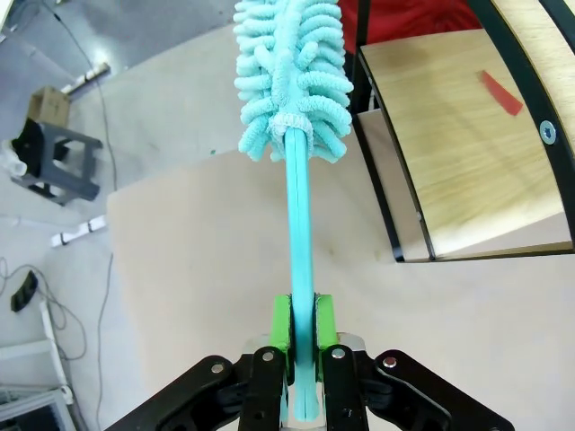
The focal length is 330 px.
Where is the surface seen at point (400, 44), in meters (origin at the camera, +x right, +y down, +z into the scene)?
(0.101, -0.167, 0.264)

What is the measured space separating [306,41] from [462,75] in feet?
0.617

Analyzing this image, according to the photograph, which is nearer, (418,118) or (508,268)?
(418,118)

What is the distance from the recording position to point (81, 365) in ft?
4.453

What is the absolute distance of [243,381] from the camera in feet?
0.317

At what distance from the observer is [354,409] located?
0.078 meters

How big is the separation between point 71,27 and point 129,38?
0.798 metres

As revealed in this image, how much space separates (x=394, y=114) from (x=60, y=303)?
186.8 cm

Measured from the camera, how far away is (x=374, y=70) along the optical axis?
0.867ft

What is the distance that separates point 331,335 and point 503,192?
0.212 m

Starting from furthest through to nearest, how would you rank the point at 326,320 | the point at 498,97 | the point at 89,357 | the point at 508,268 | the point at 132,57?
the point at 132,57, the point at 89,357, the point at 508,268, the point at 498,97, the point at 326,320

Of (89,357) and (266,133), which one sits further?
(89,357)

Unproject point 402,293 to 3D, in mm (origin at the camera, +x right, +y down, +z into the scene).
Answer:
(139, 90, 391)

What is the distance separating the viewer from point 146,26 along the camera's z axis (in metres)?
1.629

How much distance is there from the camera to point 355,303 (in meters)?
0.397

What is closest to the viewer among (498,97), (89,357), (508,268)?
(498,97)

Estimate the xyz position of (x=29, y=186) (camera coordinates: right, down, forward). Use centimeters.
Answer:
(-130.7, -17.6, 123.3)

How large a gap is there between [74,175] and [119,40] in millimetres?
980

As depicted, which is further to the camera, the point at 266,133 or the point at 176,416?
the point at 266,133

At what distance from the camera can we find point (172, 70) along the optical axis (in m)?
1.533

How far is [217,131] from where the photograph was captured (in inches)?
56.23

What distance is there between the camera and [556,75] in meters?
0.068

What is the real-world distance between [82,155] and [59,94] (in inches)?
20.43
